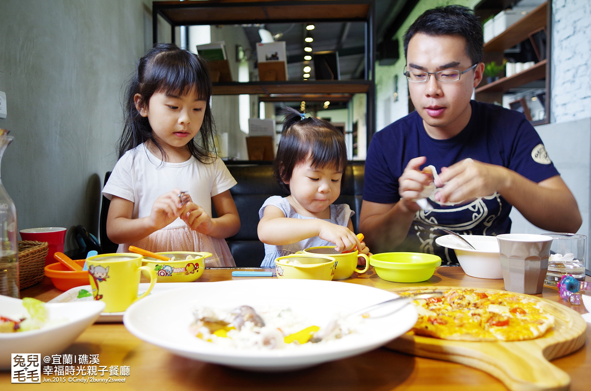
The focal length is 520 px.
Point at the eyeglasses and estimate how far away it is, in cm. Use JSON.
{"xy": [438, 75], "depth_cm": 110.8}
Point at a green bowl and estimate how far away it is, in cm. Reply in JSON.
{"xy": [405, 265], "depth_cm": 77.7}
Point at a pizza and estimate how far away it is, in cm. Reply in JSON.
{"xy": [481, 316], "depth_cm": 58.3}
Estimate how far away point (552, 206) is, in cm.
106.9
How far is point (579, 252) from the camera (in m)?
0.785
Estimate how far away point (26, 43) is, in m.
1.214
